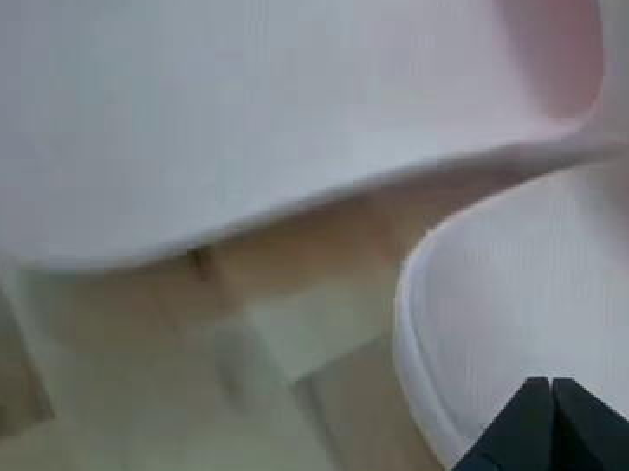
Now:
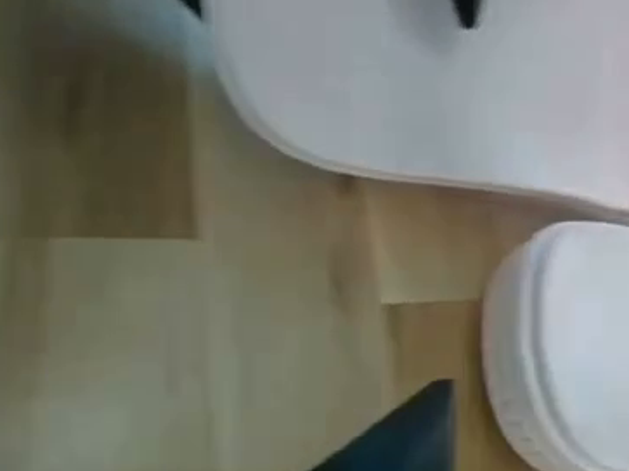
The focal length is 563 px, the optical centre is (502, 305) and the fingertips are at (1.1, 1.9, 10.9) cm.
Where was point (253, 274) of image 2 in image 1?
[126, 422]
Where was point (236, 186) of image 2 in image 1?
[75, 336]
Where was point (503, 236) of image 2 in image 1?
[406, 237]
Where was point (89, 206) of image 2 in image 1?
out of view
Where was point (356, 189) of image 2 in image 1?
[214, 268]
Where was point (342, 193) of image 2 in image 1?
[201, 275]
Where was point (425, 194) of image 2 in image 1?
[298, 228]
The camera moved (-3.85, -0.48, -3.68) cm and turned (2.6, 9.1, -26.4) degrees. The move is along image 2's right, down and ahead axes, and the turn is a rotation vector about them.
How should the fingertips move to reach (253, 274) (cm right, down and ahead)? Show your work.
Match in image 1: (126, 422)
Lens distortion: small
Without the rotation = (126, 422) rotated by (-2.6, -9.1, 26.4) degrees = (-41, 238)
Shift in x = -41 - 253 = -294 px
Pixels from centre = -41 - 502 = -543 px
Depth = (focal length × move right - pixels from centre × move ahead) / shift = (563 × (-3.85) - (-543) × (-3.68)) / (-294) = (-2167.55 - 1998.24) / (-294) = -4165.79 / (-294) = 14.2 cm
Right of the camera = (x - centre x) × depth / focal length = (253 - 502) × 14.2 / 563 = -6.3 cm
Down from the camera = (y - centre y) × depth / focal length = (274 - 305) × 14.2 / 563 = -0.8 cm
Offset = (right, down, depth) - fingertips = (-6.3, -0.8, 14.2) - (1.1, 1.9, 10.9) = (-7.4, -2.7, 3.3) cm
Between the fingers? no
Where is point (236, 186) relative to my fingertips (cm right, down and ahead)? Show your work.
Match in image 1: (75, 336)
Lens distortion: small
Without the rotation = (75, 336) rotated by (-2.6, -9.1, 26.4) degrees = (-50, 124)
Shift in x = -50 - 236 = -286 px
Pixels from centre = -50 - 502 = -552 px
Depth = (focal length × move right - pixels from centre × move ahead) / shift = (563 × (-3.85) - (-552) × (-3.68)) / (-286) = (-2167.55 - 2031.36) / (-286) = -4198.91 / (-286) = 14.7 cm
Right of the camera = (x - centre x) × depth / focal length = (236 - 502) × 14.7 / 563 = -6.9 cm
Down from the camera = (y - centre y) × depth / focal length = (186 - 305) × 14.7 / 563 = -3.1 cm
Offset = (right, down, depth) - fingertips = (-6.9, -3.1, 14.7) - (1.1, 1.9, 10.9) = (-8.0, -5.0, 3.8) cm
Between the fingers? no
